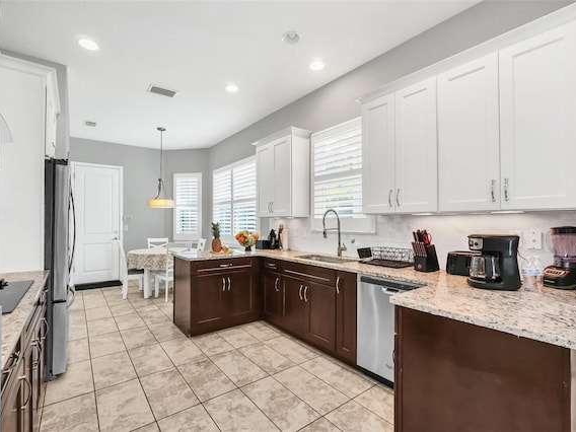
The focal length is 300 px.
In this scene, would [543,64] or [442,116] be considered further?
[442,116]

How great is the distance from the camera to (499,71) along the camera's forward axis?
2031mm

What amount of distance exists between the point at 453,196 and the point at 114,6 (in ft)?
9.95

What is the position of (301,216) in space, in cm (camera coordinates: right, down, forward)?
(17, 1, 390)

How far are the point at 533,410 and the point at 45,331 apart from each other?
9.45ft

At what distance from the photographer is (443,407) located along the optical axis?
144cm

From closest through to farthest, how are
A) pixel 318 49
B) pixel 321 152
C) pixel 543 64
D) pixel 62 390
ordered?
pixel 543 64 < pixel 62 390 < pixel 318 49 < pixel 321 152

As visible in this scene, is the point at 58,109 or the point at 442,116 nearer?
the point at 442,116

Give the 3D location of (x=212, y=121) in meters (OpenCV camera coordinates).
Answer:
(-1.31, -1.63, 5.03)

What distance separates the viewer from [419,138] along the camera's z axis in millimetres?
2470

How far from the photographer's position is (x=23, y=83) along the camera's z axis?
2468 millimetres

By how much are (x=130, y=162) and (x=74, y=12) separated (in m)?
4.30

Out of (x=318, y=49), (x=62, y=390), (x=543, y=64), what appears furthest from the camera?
(x=318, y=49)

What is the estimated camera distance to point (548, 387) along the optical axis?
46.2 inches

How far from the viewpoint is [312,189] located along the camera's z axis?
3.89 meters

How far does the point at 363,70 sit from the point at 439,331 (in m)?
2.85

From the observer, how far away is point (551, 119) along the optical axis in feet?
5.98

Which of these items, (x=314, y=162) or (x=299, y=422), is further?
(x=314, y=162)

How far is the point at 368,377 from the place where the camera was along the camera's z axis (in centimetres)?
251

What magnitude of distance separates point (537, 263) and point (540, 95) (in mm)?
1084

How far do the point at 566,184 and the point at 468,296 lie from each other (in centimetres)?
87

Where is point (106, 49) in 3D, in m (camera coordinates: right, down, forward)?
(-1.80, -1.66, 2.86)

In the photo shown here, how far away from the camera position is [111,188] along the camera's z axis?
5.97 meters
